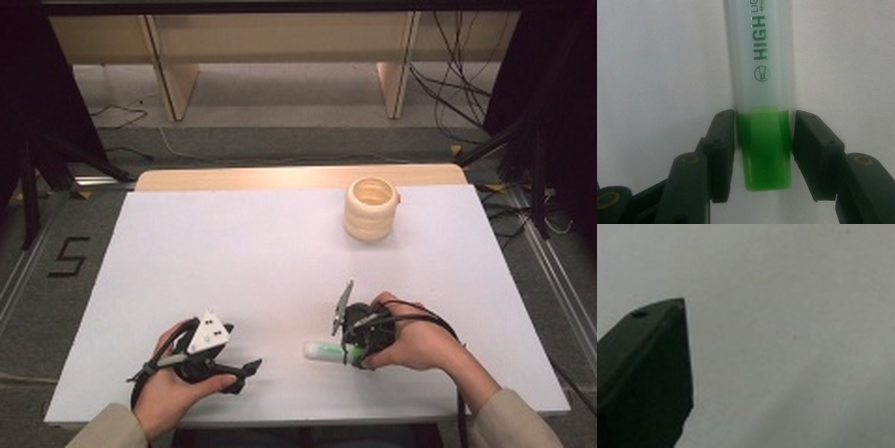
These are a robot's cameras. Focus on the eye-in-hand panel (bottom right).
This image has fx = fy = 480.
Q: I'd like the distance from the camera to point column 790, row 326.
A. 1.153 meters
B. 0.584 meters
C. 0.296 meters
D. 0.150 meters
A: D. 0.150 meters
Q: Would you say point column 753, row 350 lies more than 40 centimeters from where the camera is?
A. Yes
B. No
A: B. No
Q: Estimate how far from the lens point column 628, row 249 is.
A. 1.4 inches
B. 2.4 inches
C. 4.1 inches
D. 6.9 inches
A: D. 6.9 inches
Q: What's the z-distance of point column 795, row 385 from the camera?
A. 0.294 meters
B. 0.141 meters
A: B. 0.141 meters
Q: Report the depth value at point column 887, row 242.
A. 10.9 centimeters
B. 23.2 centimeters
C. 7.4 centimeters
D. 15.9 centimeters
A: D. 15.9 centimeters
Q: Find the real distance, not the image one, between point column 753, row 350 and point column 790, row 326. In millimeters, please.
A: 14 millimeters.
